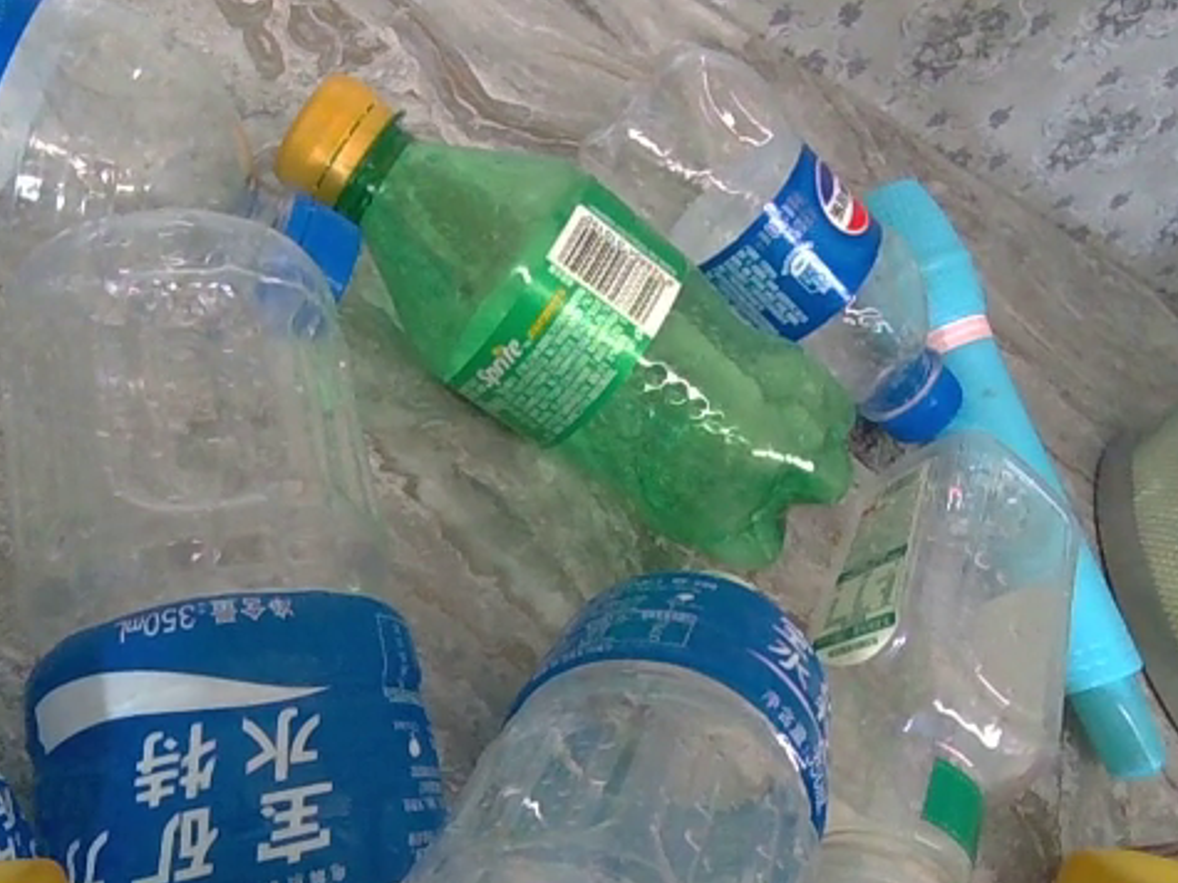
Is the yellow cap at pixel 345,115 less or more of a hazard to an arm working on the right side of the view than to one on the left?
Less.
Suppose you list the objects from nearest to farthest relative to the camera. Is the yellow cap at pixel 345,115 listed earlier than the blue label at pixel 236,755?
No.
From the viewpoint of someone looking back toward the camera, is the yellow cap at pixel 345,115 on their right or left?
Right.
To drag a cursor across this photo from the green bottle at pixel 544,301 to the blue label at pixel 236,755, which way would you move the mouse, right or left?
Left.
If the blue label at pixel 236,755 shifted slightly left in the frame, would the horizontal distance between the blue label at pixel 236,755 and the green bottle at pixel 544,301 shrink?
No.
Which direction should the teal pen-like tube at pixel 1107,690 be pushed, toward the camera or away from the camera, so it ends up the same distance from the lens as the green bottle at pixel 544,301?
Toward the camera.
